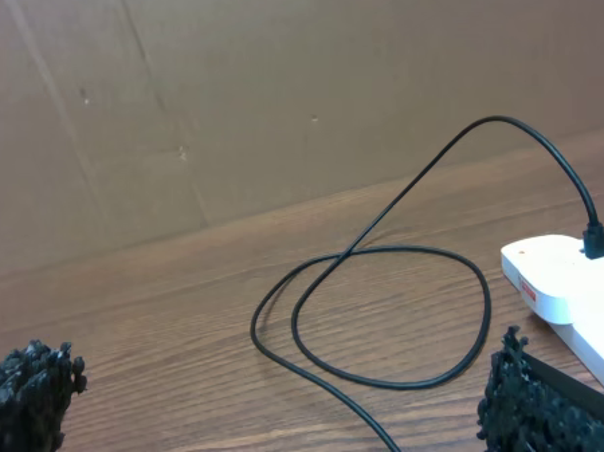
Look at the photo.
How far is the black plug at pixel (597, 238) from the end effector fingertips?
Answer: Roughly 31.7 cm.
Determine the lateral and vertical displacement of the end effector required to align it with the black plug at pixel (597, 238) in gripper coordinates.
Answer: Right: 22.7 cm and down: 7.8 cm.
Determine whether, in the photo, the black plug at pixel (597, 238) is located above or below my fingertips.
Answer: Above.
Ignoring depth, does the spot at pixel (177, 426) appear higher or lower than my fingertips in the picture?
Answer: Lower.
